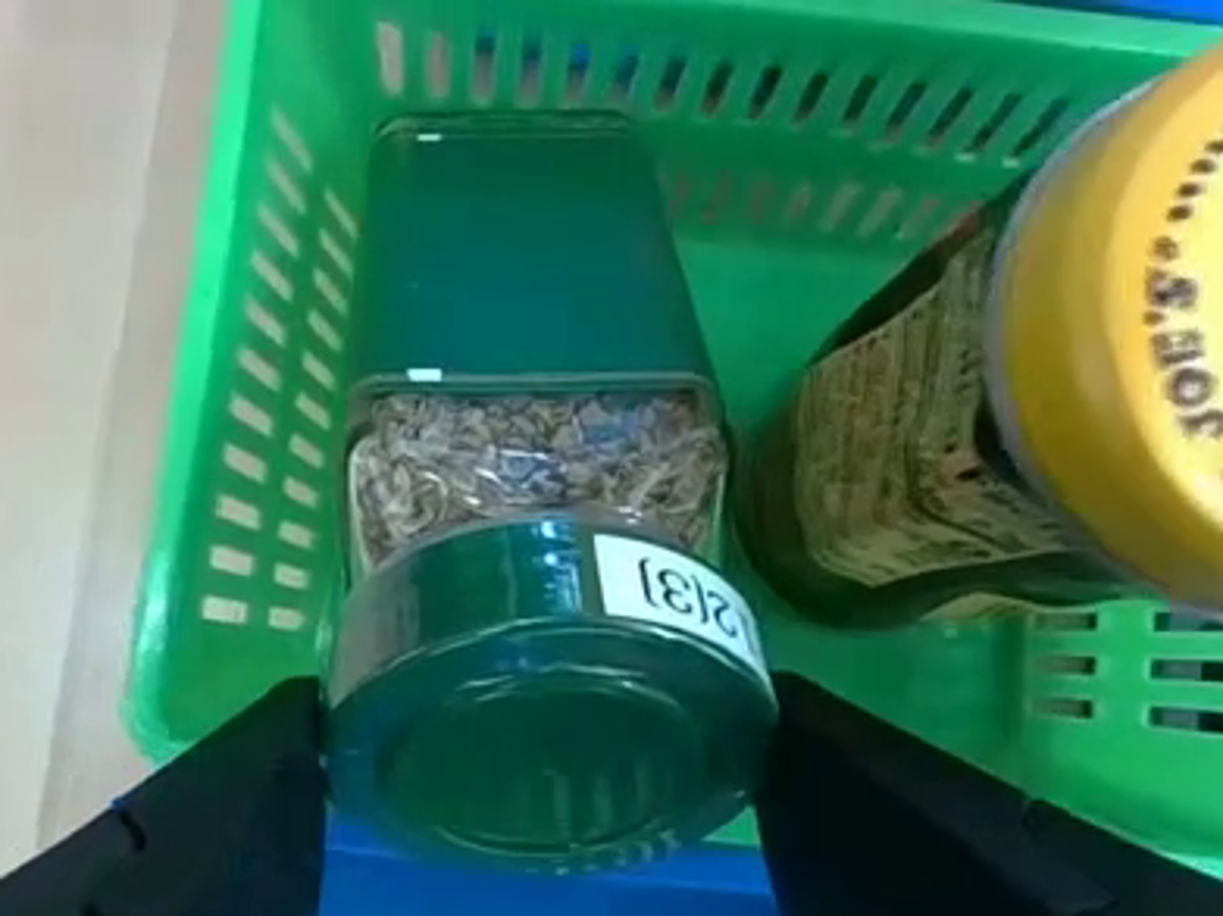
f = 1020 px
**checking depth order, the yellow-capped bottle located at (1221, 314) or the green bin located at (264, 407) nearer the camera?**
The yellow-capped bottle.

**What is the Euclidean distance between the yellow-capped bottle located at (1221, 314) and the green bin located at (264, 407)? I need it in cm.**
About 11.4 cm.

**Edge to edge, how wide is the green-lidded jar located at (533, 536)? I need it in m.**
About 0.041 m.

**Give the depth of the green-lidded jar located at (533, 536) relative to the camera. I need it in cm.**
About 9.2 cm.

